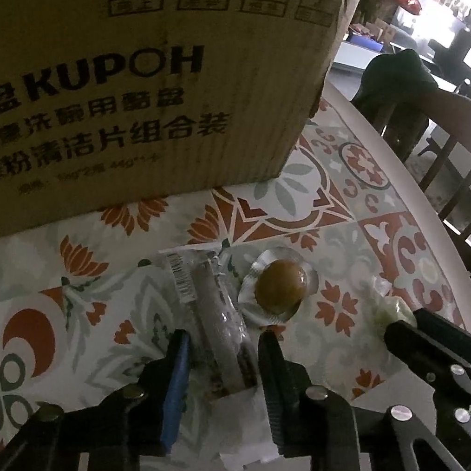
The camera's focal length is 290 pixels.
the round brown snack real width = 2.7 cm.
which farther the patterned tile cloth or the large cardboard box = The patterned tile cloth.
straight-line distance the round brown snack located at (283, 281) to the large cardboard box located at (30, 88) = 13.3 cm.
